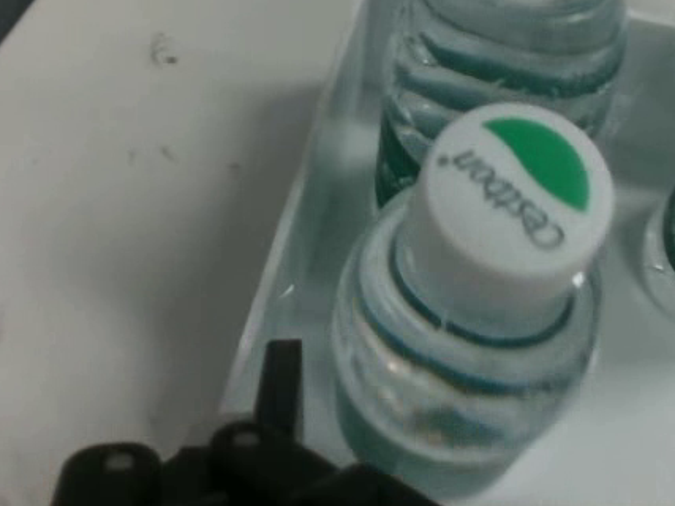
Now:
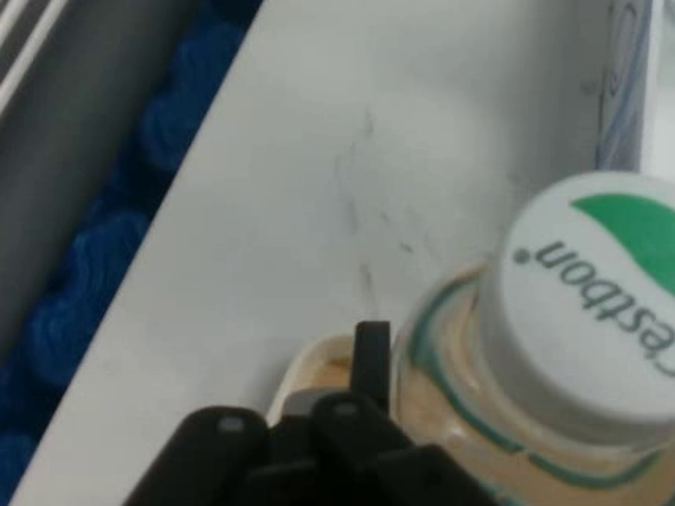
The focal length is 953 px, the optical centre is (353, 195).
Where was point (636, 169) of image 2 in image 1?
hidden
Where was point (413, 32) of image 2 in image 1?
[82, 215]
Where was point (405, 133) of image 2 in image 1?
[41, 345]
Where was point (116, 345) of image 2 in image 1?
out of view
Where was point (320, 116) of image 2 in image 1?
out of view
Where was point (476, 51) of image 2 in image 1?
[150, 248]
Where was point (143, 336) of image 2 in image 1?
out of view
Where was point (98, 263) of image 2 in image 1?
out of view
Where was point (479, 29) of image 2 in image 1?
[160, 220]
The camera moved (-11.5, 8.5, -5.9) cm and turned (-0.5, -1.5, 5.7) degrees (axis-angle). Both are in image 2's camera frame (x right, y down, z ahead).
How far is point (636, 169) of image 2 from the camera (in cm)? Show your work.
In image 1: hidden, so can't triangulate
Depth ≈ 30.3 cm
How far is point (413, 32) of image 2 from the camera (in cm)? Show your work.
In image 1: (82, 215)
Lens distortion: small
With the camera's turn undone = (82, 215) rotated by (0.5, 1.5, -5.7) degrees = (112, 232)
Parallax in x = 112 - 413 = -301 px
Pixels from centre = 112 - 353 = -241 px
Depth = (focal length · move right - pixels from centre · move ahead) / parallax = (953 · (-11.5) - (-241) · (-5.9)) / (-301) = (-10959.5 - 1421.9) / (-301) = -12381.4 / (-301) = 41.1 cm
